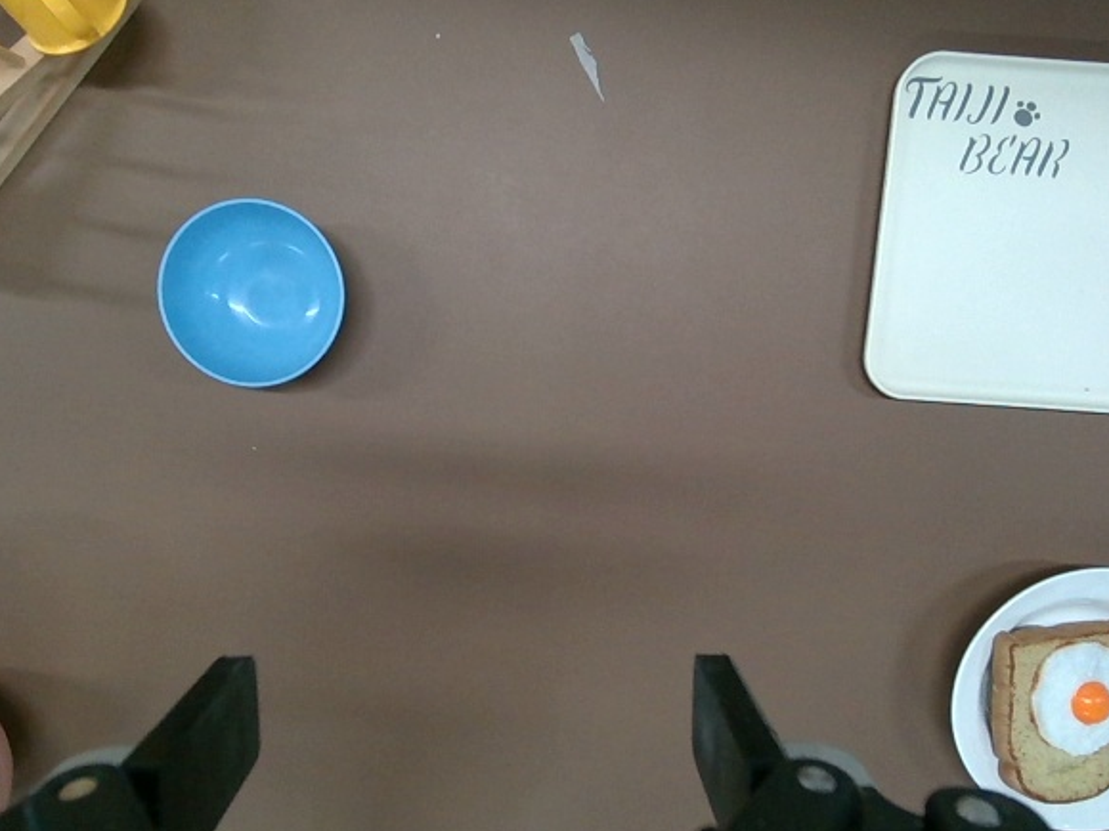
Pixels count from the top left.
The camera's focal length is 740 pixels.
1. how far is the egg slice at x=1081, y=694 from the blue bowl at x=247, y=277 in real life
approx. 720 millimeters
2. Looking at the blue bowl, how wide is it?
approx. 130 millimeters
